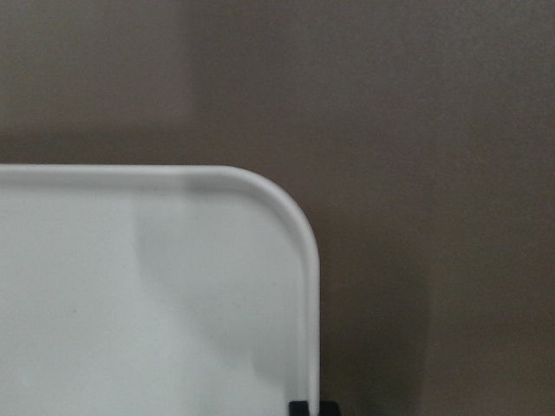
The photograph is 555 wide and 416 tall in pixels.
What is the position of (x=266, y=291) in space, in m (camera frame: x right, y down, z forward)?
(-0.005, 0.038, 0.180)

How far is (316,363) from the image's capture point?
16.6 cm

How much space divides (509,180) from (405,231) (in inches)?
1.60

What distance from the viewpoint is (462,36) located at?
0.14m

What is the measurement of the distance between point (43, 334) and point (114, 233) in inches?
2.49

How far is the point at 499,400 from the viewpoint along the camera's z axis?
6.08 inches

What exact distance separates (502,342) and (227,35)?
0.16m

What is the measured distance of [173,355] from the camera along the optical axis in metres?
0.19

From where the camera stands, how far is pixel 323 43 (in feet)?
0.51

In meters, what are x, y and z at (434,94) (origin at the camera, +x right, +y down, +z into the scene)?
(0.057, -0.042, 0.148)

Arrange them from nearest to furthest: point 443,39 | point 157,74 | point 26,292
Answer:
point 443,39, point 157,74, point 26,292

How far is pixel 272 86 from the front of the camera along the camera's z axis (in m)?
0.16

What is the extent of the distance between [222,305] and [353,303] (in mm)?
60

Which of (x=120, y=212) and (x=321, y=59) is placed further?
(x=120, y=212)

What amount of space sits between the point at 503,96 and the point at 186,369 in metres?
0.18

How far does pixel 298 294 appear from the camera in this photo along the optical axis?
6.98 inches

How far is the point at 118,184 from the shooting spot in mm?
191

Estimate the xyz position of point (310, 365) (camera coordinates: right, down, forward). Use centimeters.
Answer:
(1.4, 6.6, 16.8)

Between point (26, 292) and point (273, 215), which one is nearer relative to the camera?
point (273, 215)

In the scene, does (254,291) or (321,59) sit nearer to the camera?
(321,59)

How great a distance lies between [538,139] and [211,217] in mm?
133

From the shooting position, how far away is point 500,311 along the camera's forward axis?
0.493 feet

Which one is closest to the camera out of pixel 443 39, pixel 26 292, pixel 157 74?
pixel 443 39
